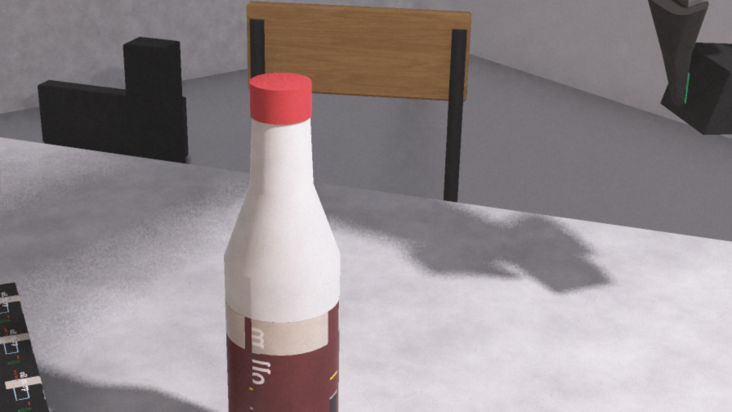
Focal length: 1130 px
camera proximity point [343, 18] vs the bottle located at [282, 266]: The bottle located at [282, 266].
d(point [274, 388], the bottle located at [282, 266]): 6.9cm.
Euclidean distance point [668, 407] to point [343, 18]: 148.4cm.
point-to-point distance point [50, 320]–point [305, 32]: 138.5cm.
camera-to-point [668, 407] distance: 71.2cm.
point [278, 401] depth: 58.2cm.
farther from viewpoint point [305, 32] vs point [217, 321]: Point [305, 32].
